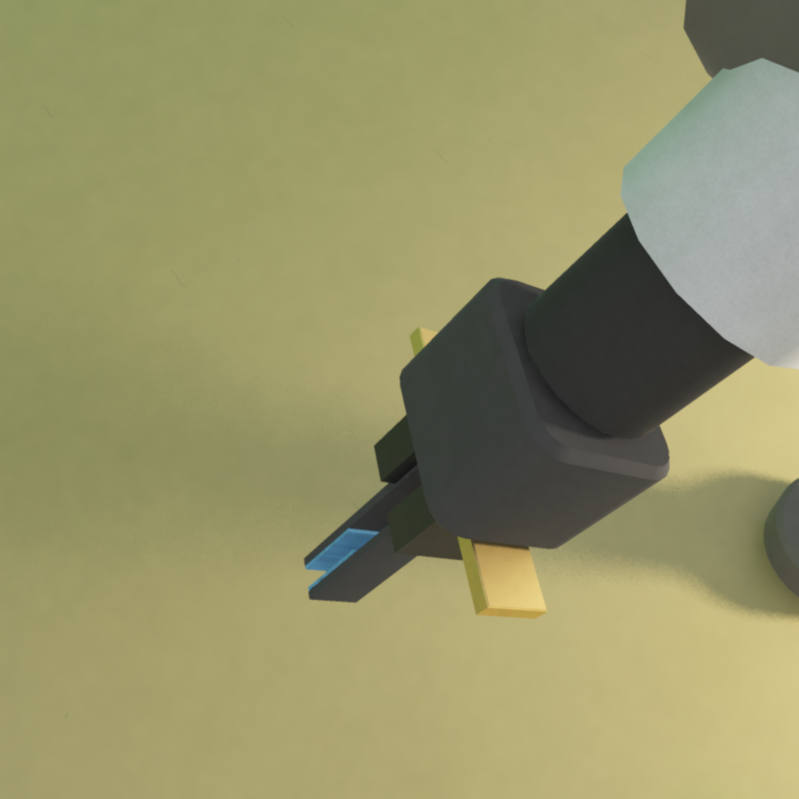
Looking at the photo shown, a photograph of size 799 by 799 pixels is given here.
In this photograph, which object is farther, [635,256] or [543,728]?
[543,728]

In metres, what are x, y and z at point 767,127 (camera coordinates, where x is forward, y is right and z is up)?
(0.170, 0.070, 0.052)

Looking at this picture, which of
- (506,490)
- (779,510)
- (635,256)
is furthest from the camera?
(779,510)

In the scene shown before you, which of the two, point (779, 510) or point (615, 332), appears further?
point (779, 510)

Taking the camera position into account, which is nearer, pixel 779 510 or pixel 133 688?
pixel 133 688

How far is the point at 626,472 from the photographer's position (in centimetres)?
23.0

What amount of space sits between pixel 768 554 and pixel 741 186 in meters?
0.55

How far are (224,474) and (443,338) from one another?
484 mm

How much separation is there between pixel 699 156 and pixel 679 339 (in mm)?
41

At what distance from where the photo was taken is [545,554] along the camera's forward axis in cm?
66.7

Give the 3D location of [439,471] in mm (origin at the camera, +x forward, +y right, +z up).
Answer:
(242, 11, -19)

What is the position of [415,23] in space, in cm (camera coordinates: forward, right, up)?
(107.2, 2.0, 44.8)

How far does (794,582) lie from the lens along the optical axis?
0.64 m

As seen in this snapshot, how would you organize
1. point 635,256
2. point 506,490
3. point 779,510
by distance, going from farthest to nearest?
1. point 779,510
2. point 506,490
3. point 635,256

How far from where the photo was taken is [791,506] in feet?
2.14

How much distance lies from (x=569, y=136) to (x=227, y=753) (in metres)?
0.69

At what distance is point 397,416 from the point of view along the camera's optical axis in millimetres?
739

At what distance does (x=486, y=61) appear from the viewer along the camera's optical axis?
1.03 m

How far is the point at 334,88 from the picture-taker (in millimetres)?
997

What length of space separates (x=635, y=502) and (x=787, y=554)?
11.3 centimetres

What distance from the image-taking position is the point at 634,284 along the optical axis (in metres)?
0.20

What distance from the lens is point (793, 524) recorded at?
643mm

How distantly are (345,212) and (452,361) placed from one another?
2.170 feet
